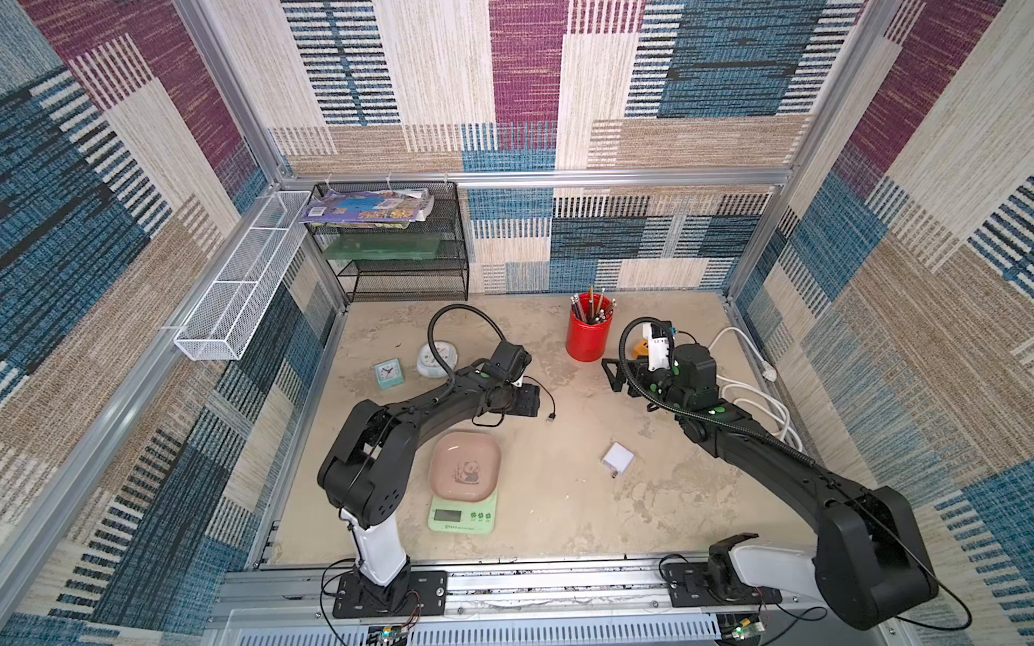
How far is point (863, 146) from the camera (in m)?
0.781
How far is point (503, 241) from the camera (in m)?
1.124
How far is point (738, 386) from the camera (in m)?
1.018
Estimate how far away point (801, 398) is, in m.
0.987
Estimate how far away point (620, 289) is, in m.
1.270
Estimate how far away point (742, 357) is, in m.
1.096
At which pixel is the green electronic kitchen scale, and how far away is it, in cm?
(481, 514), 81.8 cm
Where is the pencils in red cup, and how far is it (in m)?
(591, 312), 1.036 m
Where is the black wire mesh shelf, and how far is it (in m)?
(427, 257), 0.962 m
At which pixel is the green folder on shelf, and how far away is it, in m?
(344, 246), 1.013 m
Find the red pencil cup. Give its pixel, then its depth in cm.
(586, 345), 103.7 cm
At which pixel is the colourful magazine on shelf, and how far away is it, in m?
(370, 206), 0.843 m
